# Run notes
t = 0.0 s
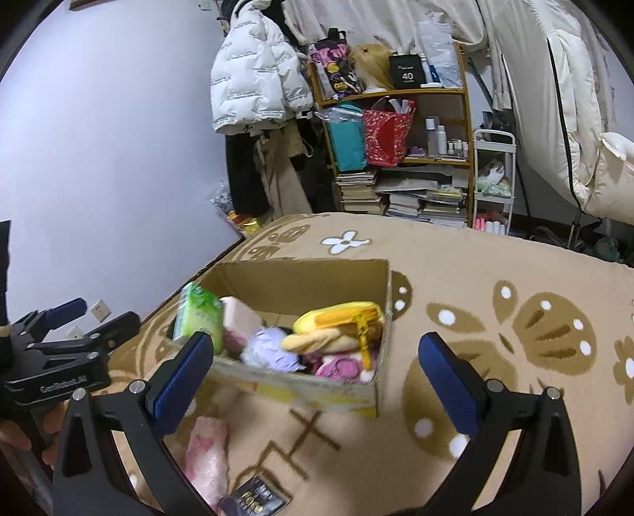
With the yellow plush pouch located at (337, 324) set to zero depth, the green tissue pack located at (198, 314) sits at 4.7 centimetres.
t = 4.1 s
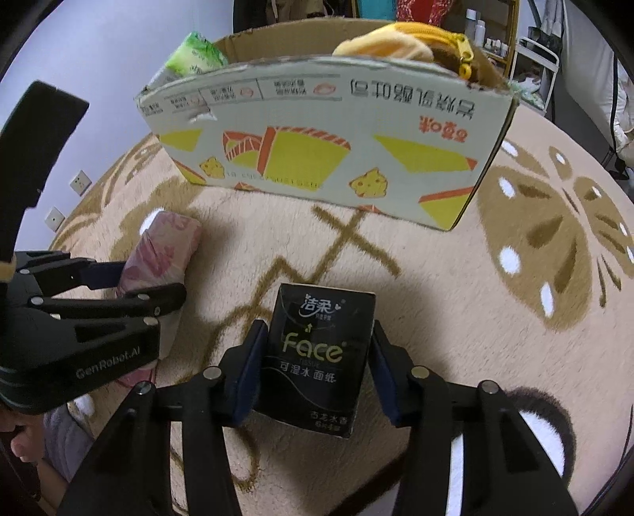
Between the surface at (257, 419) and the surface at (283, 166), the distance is 15.9 centimetres.
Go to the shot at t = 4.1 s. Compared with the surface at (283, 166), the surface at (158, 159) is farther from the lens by 9.1 centimetres.
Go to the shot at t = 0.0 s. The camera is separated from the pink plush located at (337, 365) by 21.4 centimetres.
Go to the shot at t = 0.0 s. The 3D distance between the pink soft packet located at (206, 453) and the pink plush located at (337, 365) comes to 18.8 centimetres.
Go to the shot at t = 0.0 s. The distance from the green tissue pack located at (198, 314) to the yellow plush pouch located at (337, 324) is 15.7 centimetres.
